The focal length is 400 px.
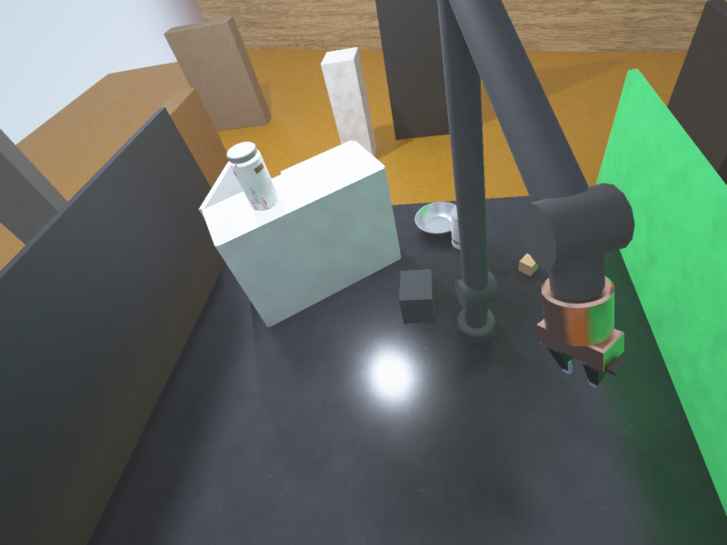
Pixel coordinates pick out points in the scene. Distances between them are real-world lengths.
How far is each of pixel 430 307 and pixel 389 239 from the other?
0.791 ft

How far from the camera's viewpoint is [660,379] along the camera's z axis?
2.604ft

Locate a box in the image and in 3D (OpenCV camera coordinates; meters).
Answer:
(416, 296), at (0.124, 0.056, 0.929)

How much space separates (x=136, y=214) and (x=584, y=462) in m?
1.176

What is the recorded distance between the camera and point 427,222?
4.033 ft

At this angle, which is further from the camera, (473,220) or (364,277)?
(364,277)

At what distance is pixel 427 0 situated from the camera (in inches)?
89.96

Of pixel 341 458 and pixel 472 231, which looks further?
pixel 341 458

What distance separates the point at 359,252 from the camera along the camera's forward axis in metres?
1.060

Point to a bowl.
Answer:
(434, 218)

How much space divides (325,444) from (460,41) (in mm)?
767

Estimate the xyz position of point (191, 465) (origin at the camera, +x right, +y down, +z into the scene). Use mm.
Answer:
(-373, 418, 861)

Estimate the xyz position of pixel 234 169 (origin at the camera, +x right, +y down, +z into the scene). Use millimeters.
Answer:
(-268, -215, 828)

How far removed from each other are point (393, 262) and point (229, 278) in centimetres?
51.6

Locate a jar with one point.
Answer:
(253, 175)

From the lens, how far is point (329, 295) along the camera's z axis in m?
1.110

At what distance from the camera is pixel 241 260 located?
0.903m

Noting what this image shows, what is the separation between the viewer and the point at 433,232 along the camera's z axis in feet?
3.924

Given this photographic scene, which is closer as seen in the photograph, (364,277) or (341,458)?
(341,458)

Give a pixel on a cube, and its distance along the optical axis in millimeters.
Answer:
(527,265), 1006 millimeters

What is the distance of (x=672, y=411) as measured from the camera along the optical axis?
75.1 cm
